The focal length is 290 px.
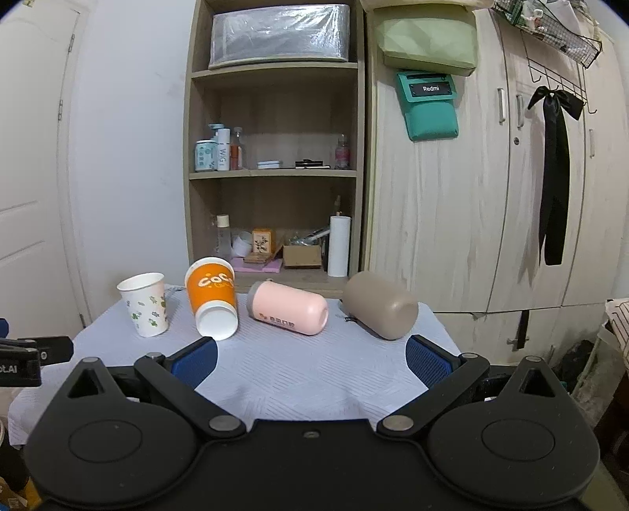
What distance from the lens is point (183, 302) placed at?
1.623 feet

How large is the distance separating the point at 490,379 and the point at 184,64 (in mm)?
1346

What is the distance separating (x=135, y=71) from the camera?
89.2 cm

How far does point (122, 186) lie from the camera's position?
3.537 feet

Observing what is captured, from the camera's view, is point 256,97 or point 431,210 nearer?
point 431,210

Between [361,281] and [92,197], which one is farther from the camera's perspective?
[92,197]

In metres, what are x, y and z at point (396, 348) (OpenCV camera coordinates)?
(0.120, 0.107, 0.390)

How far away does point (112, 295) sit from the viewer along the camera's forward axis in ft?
4.134

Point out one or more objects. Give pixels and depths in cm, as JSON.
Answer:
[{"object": "pink cup", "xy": [288, 303], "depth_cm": 41.0}, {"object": "white floral paper cup", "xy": [146, 304], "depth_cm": 36.3}, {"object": "tan cup", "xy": [383, 304], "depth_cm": 39.6}, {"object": "orange cup", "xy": [212, 300], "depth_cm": 38.8}, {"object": "pale blue-white cloth", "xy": [299, 374], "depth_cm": 33.9}]

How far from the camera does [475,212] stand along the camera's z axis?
66.9 centimetres

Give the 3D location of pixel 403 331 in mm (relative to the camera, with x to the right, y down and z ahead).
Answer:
(135, 86, 404)

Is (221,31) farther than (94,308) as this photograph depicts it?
No

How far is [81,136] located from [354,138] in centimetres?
128.4

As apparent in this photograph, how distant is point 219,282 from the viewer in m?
0.424

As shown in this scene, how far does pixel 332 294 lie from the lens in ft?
2.619

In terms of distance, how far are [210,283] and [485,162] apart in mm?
702

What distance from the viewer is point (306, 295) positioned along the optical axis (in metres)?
0.416

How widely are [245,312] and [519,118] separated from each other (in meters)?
0.844
